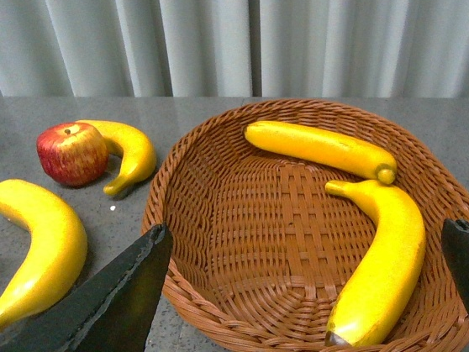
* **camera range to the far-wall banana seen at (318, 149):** 0.381 m
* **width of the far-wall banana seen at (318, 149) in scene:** 0.039 m
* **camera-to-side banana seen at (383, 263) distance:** 0.235 m
